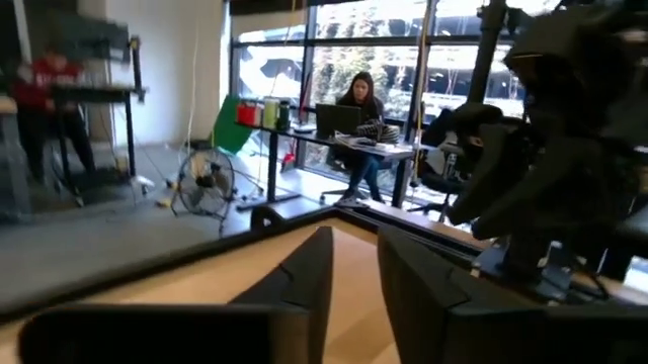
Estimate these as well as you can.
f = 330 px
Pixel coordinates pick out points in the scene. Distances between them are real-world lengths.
Estimate the distance that separates the spot at pixel (23,174) and the spot at pixel (288,250). No need to be exact. Write numbers in words.
three hundred four centimetres
How far away does the spot at pixel (322,170) sit from the point where this was shot? No need to be exact. Write numbers in words.
three hundred ninety-five centimetres
Can you tell me whether the spot at pixel (45,218) or the spot at pixel (288,250) is closer to the camera?
the spot at pixel (288,250)
More than 310 centimetres between the camera and the spot at pixel (249,50)? Reply YES or NO.
YES
Based on this photo, what's the distance between the spot at pixel (322,170) and the spot at pixel (249,50)? No need to be exact. Write numbers in words.
two hundred eight centimetres
